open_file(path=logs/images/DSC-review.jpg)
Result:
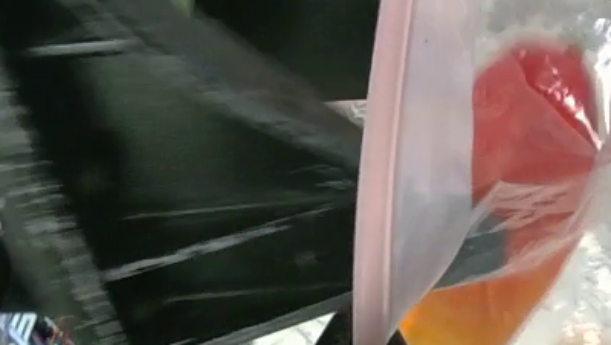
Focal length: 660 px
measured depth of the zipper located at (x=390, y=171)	11.7 cm
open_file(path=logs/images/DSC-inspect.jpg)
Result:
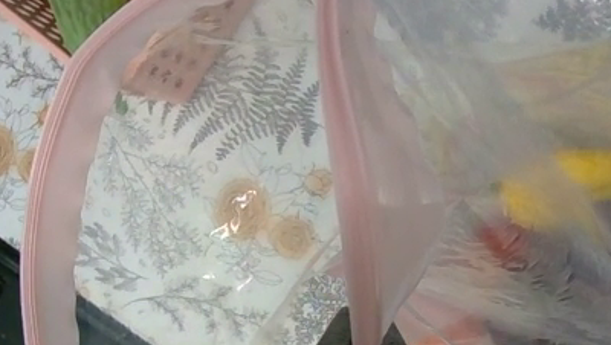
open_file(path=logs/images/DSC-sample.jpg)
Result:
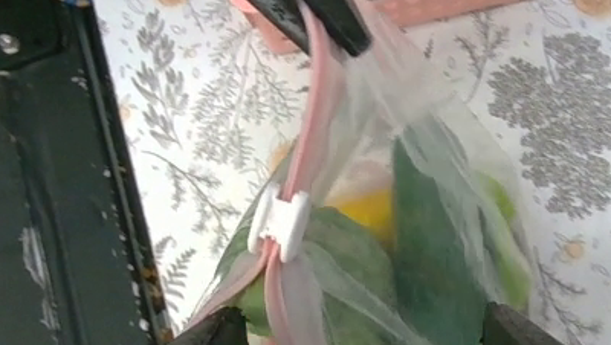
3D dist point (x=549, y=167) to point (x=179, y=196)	25.5 cm
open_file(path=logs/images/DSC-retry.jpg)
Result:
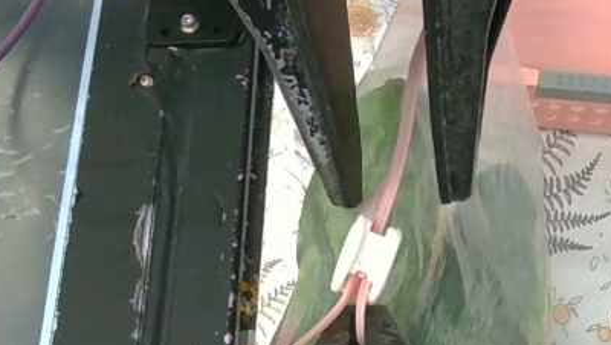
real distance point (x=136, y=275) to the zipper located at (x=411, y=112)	34.9 cm
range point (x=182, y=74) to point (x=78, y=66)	8.3 cm
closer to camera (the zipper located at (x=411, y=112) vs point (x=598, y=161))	the zipper located at (x=411, y=112)
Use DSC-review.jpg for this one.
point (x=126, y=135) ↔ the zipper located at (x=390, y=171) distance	4.6 cm
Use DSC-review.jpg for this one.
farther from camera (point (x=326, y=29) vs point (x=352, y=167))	point (x=326, y=29)
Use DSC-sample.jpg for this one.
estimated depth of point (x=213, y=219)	46.5 cm
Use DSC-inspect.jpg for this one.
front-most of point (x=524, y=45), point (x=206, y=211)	point (x=524, y=45)
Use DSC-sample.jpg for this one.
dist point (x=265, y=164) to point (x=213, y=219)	5.2 cm
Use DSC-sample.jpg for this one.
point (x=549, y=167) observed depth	43.1 cm
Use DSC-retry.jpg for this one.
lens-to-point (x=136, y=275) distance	45.4 cm
